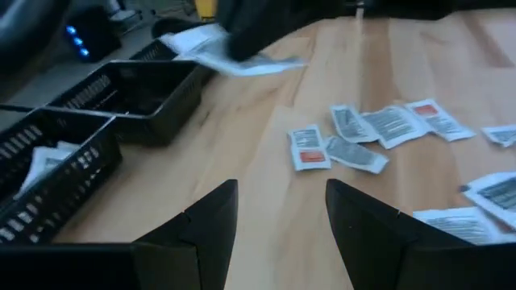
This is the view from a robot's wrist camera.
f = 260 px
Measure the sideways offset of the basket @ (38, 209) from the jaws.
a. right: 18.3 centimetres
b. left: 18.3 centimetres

b

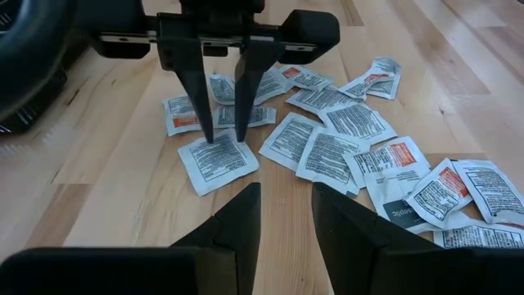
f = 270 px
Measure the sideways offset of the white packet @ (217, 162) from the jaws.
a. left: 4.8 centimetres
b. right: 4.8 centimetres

a

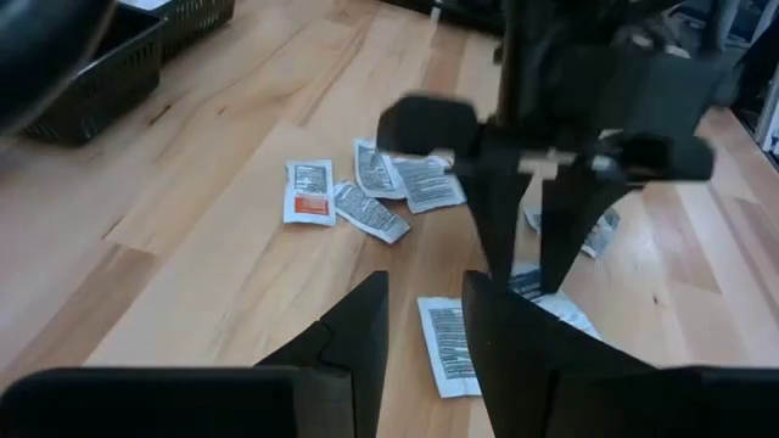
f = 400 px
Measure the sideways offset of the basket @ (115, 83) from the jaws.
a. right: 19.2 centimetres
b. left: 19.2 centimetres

b

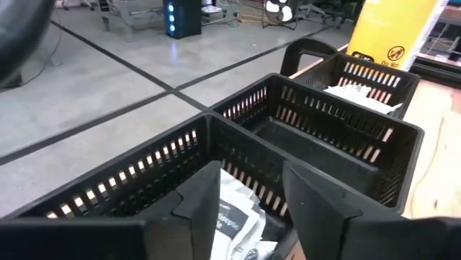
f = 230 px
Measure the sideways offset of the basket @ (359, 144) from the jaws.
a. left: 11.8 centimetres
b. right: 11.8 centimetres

b

